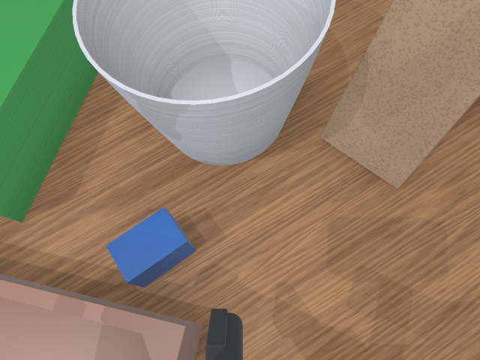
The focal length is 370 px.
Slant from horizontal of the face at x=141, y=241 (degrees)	0
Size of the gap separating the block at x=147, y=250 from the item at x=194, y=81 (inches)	1.5
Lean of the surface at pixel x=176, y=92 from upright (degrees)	89
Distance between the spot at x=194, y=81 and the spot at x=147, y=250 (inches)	5.5
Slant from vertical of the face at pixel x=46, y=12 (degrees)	90
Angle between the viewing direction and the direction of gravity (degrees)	21
